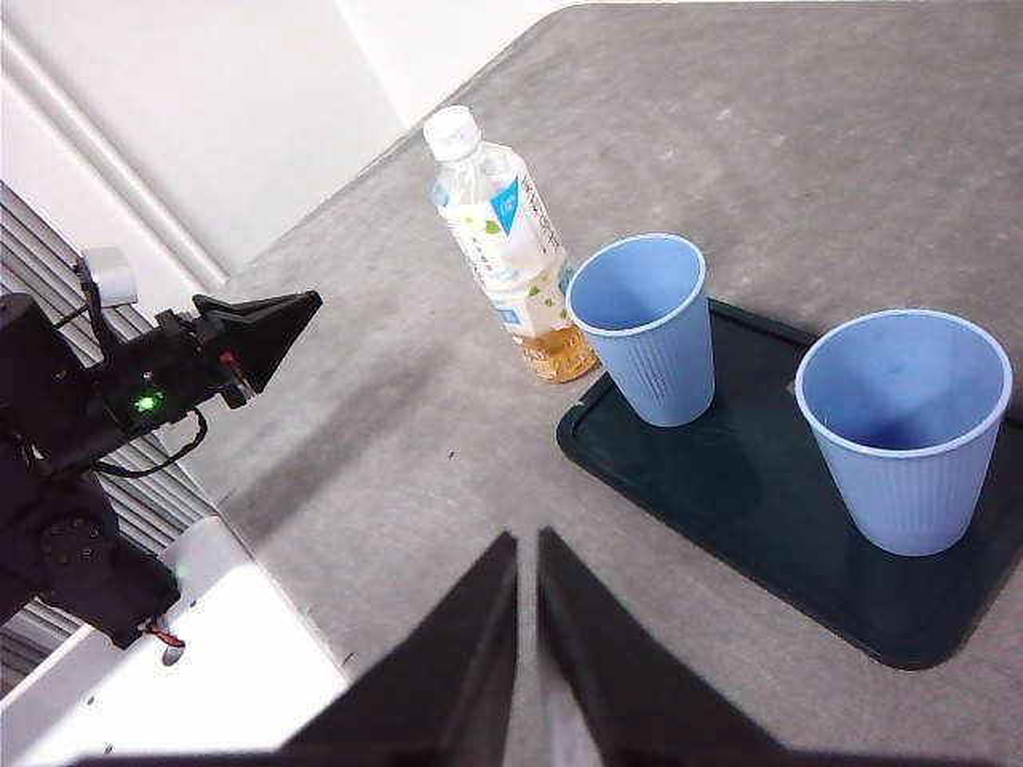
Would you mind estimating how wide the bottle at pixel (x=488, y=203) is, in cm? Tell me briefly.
5.8 cm or so.

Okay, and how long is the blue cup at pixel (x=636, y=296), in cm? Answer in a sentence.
It comes to about 11.9 cm.

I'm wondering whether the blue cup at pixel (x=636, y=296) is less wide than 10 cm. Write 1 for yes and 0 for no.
1

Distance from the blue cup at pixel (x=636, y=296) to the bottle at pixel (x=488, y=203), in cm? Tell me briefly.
About 11.1 cm.

